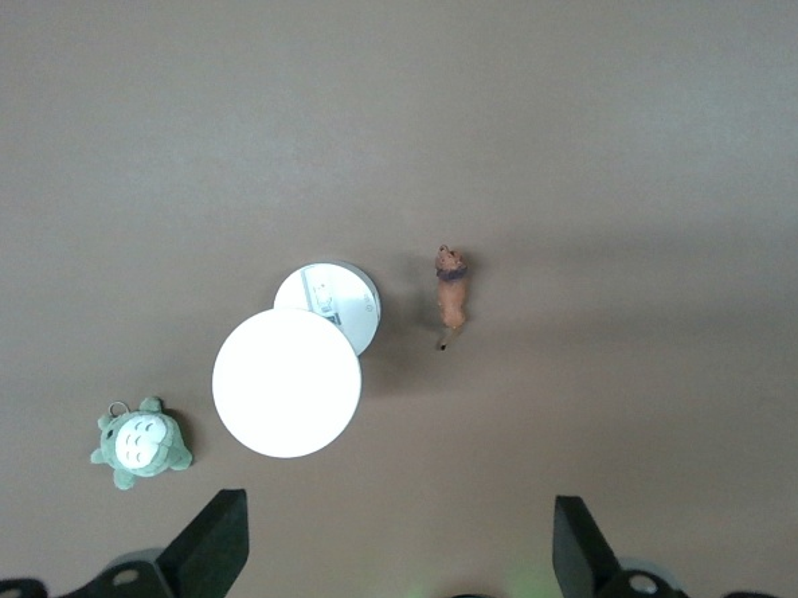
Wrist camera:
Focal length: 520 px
**Question:** How deep is the small orange-brown lion statue relative to the fingertips, in the gripper's pointing direction, in mm? A rough figure will do. Say it as you would aloud.
**Answer:** Three hundred seventy-seven millimetres

**Question:** What lateral offset do the fingertips have to make up to be aligned with the small orange-brown lion statue, in mm? A rough figure will do. Say it as you would aloud.
**Answer:** Twenty-eight millimetres to the right

**Question:** How much higher or lower than the tool line is the small orange-brown lion statue, as seen by the wrist camera, in mm? A rough figure will do. Say it as you would aloud.
**Answer:** Ninety-one millimetres up

